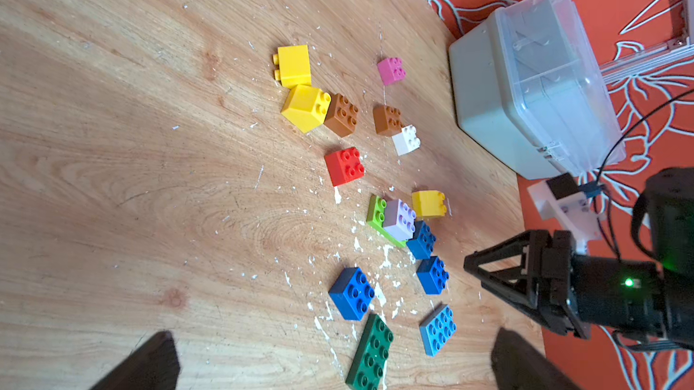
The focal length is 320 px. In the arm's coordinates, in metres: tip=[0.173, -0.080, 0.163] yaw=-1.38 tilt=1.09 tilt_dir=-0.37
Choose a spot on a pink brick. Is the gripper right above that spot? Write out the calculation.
Pink brick: pixel (392, 72)
Going straight down, the gripper lands at: (154, 323)
Offset right in the picture ~ 0.249 m
Offset up in the picture ~ 0.290 m
Picture right, in the arm's axes = (cos(yaw), sin(yaw)) = (cos(-1.38), sin(-1.38)) = (0.190, -0.982)
Picture up, in the arm's axes = (-sin(yaw), cos(yaw)) = (0.982, 0.190)
Move = offset right * picture right + offset up * picture up = 0.249 * (0.190, -0.982) + 0.290 * (0.982, 0.190) = (0.332, -0.189) m
New position = tip + move = (0.173, -0.080) + (0.332, -0.189) = (0.505, -0.269) m
Length of the move = sqrt(0.332**2 + (-0.189)**2) = 0.382 m
Lined up (within 0.02 m)? 0.382 >= 0.02, so no
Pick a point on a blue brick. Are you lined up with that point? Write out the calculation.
Blue brick: pixel (351, 293)
Going straight down, the gripper lands at: (154, 323)
Offset right in the picture ~ 0.153 m
Offset up in the picture ~ 0.017 m
Picture right, in the arm's axes = (cos(yaw), sin(yaw)) = (cos(-1.38), sin(-1.38)) = (0.190, -0.982)
Picture up, in the arm's axes = (-sin(yaw), cos(yaw)) = (0.982, 0.190)
Move = offset right * picture right + offset up * picture up = 0.153 * (0.190, -0.982) + 0.017 * (0.982, 0.190) = (0.046, -0.147) m
New position = tip + move = (0.173, -0.080) + (0.046, -0.147) = (0.219, -0.227) m
Length of the move = sqrt(0.046**2 + (-0.147)**2) = 0.154 m
Lined up (within 0.02 m)? 0.154 >= 0.02, so no
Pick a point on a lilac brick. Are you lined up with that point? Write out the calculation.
Lilac brick: pixel (399, 213)
Going straight down, the gripper lands at: (154, 323)
Offset right in the picture ~ 0.226 m
Offset up in the picture ~ 0.097 m
Picture right, in the arm's axes = (cos(yaw), sin(yaw)) = (cos(-1.38), sin(-1.38)) = (0.190, -0.982)
Picture up, in the arm's axes = (-sin(yaw), cos(yaw)) = (0.982, 0.190)
Move = offset right * picture right + offset up * picture up = 0.226 * (0.190, -0.982) + 0.097 * (0.982, 0.190) = (0.138, -0.204) m
New position = tip + move = (0.173, -0.080) + (0.138, -0.204) = (0.311, -0.284) m
Length of the move = sqrt(0.138**2 + (-0.204)**2) = 0.246 m
Lined up (within 0.02 m)? 0.246 >= 0.02, so no
